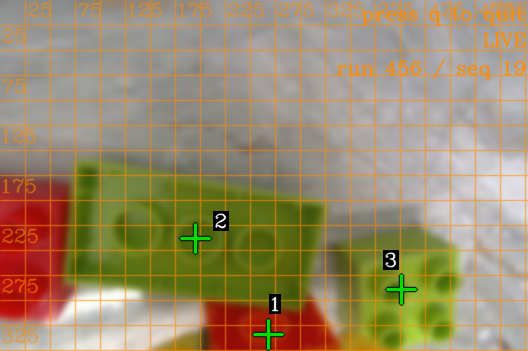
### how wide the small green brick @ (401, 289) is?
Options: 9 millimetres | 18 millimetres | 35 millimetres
35 millimetres

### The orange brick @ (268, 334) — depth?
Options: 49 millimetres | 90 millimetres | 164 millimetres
90 millimetres

